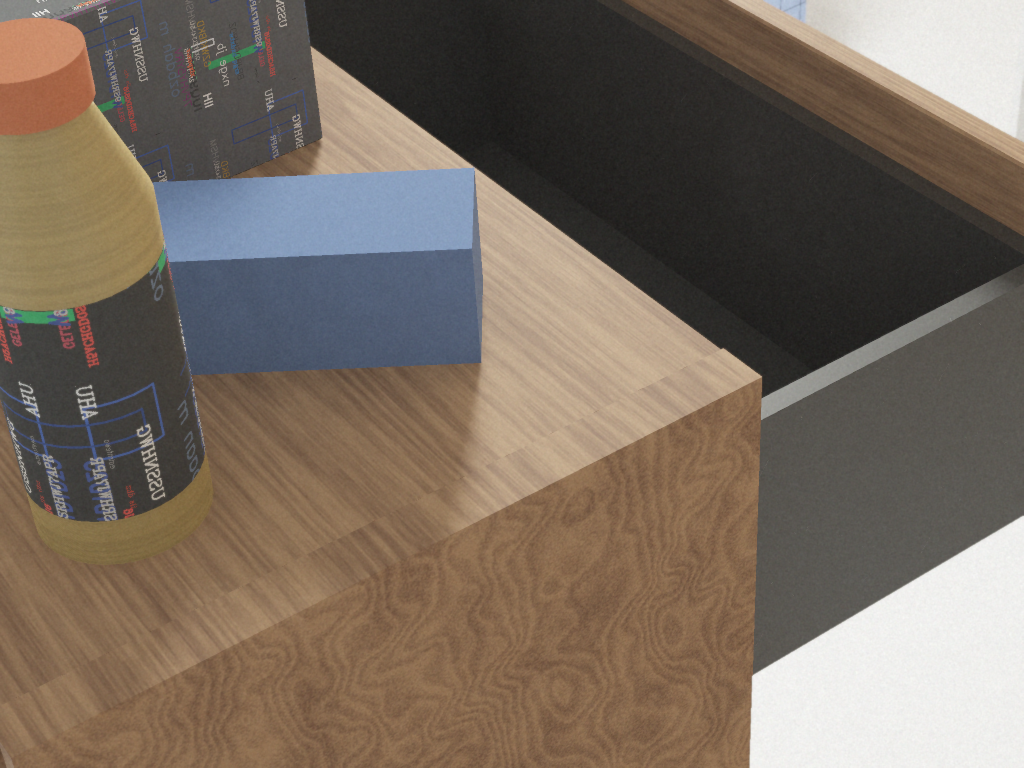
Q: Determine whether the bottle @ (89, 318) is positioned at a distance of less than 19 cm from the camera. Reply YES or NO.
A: NO.
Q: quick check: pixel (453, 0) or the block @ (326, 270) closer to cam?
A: The block @ (326, 270).
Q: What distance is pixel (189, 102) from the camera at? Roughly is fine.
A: About 62 cm.
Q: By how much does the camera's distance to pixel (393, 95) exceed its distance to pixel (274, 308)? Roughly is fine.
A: About 36 cm.
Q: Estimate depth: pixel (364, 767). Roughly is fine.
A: About 53 cm.
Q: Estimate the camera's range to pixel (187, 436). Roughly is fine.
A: About 50 cm.
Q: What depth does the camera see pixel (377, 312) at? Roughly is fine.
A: About 55 cm.
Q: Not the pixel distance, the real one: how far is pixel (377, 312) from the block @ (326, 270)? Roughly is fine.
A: About 2 cm.
